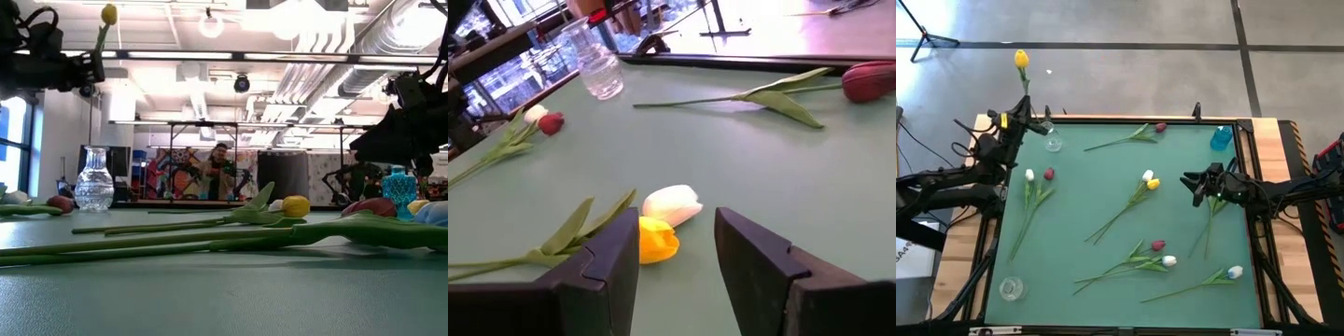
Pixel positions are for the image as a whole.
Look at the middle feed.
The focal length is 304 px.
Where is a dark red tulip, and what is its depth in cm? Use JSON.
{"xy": [873, 79], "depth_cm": 25.5}
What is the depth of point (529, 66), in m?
3.20
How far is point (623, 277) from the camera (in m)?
0.07
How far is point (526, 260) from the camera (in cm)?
28.8
